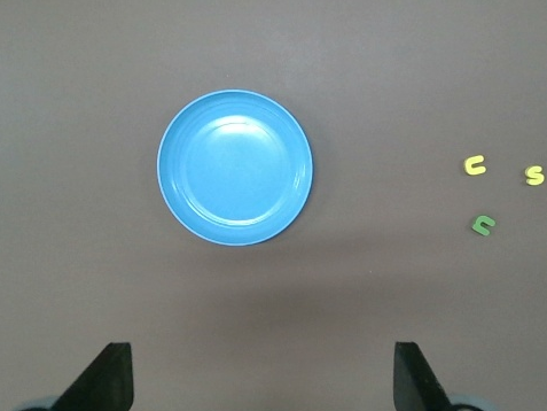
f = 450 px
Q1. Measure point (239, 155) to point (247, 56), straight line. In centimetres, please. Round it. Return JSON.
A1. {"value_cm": 13}

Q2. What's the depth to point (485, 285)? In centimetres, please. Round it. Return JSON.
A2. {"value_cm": 58}

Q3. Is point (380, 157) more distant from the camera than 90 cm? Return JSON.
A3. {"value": false}

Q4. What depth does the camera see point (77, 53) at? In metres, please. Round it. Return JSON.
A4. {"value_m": 0.58}

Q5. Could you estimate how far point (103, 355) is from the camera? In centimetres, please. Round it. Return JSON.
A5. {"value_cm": 14}

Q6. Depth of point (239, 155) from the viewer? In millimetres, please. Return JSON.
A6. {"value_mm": 578}

